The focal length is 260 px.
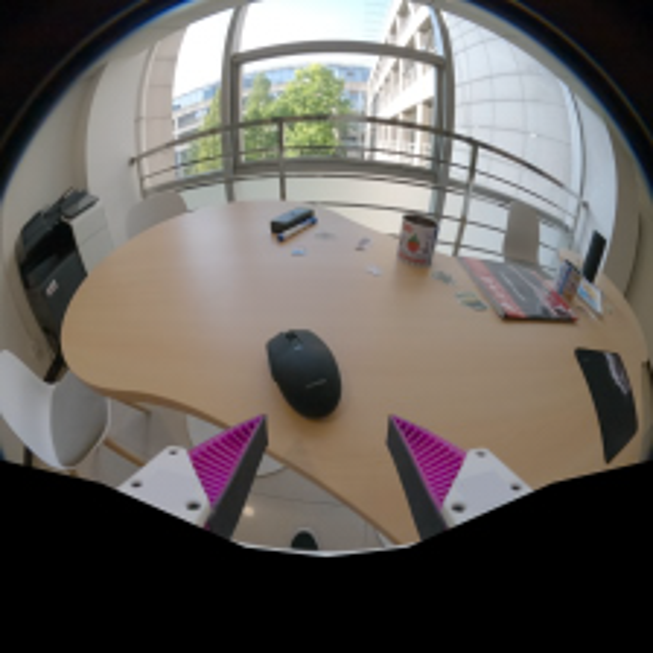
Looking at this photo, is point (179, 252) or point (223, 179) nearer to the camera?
point (179, 252)

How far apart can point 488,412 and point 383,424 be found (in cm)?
12.4

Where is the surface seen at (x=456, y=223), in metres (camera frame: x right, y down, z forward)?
(0.945, -0.750, 1.584)

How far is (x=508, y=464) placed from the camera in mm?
177

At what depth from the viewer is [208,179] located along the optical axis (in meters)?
1.570

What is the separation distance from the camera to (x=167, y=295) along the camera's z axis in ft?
1.255

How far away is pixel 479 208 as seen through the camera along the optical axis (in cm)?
147.5

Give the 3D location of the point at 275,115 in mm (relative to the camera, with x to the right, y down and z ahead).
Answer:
(-350, -1433, 1253)

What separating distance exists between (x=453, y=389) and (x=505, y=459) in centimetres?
10.6

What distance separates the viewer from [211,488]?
7.5 cm

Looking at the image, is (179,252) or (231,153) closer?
(179,252)

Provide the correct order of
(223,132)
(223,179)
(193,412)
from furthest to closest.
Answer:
(223,179) > (223,132) > (193,412)

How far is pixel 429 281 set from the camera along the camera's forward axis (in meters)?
0.418

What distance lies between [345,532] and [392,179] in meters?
1.963

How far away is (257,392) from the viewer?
0.251m

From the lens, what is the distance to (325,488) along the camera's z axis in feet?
0.615

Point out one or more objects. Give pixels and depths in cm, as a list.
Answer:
- tin can (421, 240): 42.1 cm
- mouse (304, 368): 23.1 cm
- magazine (517, 287): 41.8 cm
- wooden table (176, 307): 35.7 cm

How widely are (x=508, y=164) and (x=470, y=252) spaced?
823 millimetres
